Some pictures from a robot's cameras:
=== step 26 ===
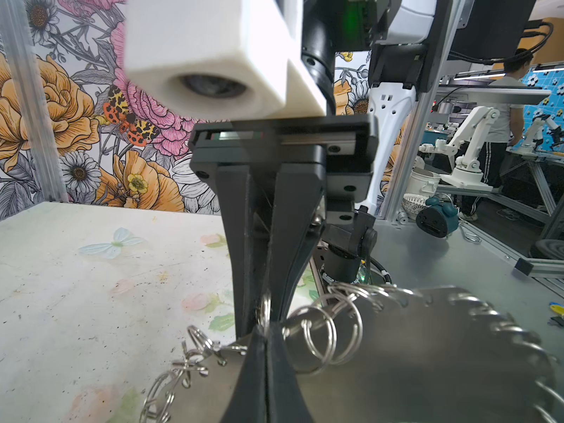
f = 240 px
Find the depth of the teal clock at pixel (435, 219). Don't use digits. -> six hundred seventy-five millimetres
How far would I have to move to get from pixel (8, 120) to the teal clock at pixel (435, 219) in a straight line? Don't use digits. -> one thousand one hundred seventeen millimetres
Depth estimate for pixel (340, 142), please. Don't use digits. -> one hundred sixteen millimetres
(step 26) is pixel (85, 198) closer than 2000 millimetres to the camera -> yes
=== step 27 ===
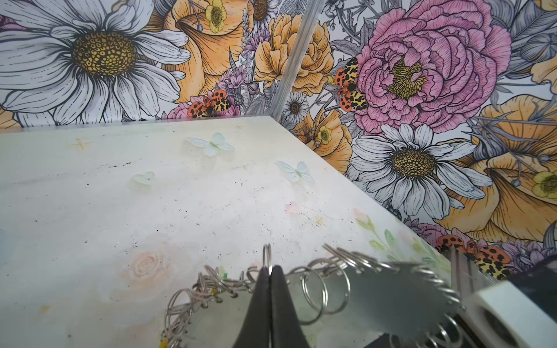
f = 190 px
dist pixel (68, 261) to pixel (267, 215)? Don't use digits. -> two hundred eighty-four millimetres
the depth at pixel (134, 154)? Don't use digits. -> three hundred eighty-nine millimetres
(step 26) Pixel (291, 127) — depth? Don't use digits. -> one hundred seventeen millimetres
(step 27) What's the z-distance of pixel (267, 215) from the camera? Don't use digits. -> three hundred ninety-four millimetres
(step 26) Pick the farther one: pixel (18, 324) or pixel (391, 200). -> pixel (391, 200)
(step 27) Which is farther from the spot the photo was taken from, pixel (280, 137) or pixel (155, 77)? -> pixel (280, 137)
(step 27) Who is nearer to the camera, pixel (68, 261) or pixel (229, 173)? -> pixel (68, 261)
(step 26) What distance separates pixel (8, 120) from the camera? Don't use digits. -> five hundred twenty-eight millimetres
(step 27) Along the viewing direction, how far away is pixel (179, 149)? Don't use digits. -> four hundred forty-nine millimetres
